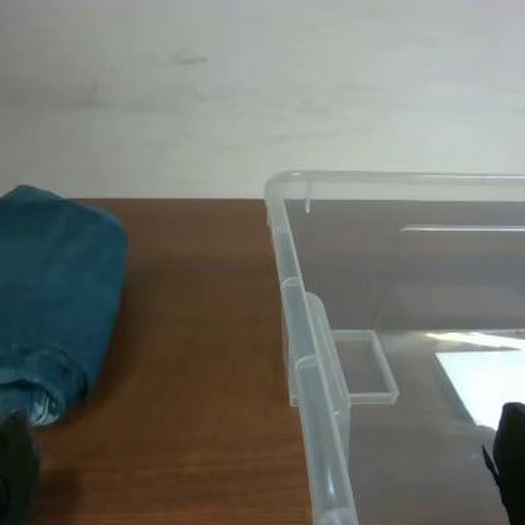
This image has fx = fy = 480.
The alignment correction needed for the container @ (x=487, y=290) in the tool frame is 18 cm to the right and 12 cm down.
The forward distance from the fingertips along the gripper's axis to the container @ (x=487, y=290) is 27 cm.
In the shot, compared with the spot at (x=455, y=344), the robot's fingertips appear lower.
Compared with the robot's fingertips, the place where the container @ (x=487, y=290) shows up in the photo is higher.
